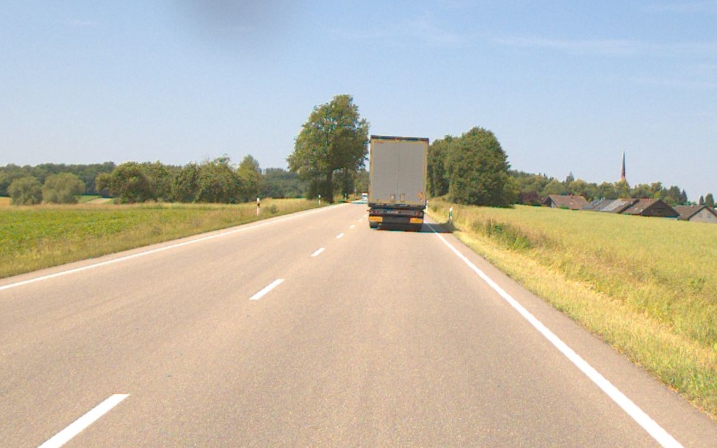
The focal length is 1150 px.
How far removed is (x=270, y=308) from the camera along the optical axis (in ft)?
51.0

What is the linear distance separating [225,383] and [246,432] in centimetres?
203

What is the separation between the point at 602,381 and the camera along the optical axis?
9.67 meters

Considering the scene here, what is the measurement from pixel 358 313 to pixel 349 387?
585 cm

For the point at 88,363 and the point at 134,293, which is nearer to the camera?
the point at 88,363

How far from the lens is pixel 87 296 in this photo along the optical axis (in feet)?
55.0

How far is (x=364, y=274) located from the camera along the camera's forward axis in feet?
74.2

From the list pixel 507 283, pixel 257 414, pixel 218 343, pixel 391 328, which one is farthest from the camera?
pixel 507 283

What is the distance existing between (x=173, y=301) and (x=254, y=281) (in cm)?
380

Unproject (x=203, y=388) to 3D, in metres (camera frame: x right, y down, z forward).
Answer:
(-1.21, 1.24, 9.20)

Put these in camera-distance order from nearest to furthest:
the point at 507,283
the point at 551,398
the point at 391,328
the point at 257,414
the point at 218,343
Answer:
the point at 257,414, the point at 551,398, the point at 218,343, the point at 391,328, the point at 507,283

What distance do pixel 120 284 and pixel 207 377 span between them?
9505 mm

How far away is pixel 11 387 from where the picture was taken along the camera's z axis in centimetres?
915

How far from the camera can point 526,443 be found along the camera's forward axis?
719cm

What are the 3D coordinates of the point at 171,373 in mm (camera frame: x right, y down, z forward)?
(-1580, 1205, 9879)

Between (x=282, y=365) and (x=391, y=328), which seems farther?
(x=391, y=328)

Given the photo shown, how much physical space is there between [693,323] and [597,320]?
2.82 m

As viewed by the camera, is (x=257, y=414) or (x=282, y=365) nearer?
(x=257, y=414)

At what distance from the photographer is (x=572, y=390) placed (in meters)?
9.23

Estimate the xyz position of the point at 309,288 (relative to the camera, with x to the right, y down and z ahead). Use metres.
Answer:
(-0.79, 1.00, 18.79)

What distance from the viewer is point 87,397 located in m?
8.74

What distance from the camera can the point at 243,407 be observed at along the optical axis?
8482mm

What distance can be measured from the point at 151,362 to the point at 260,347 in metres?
1.35
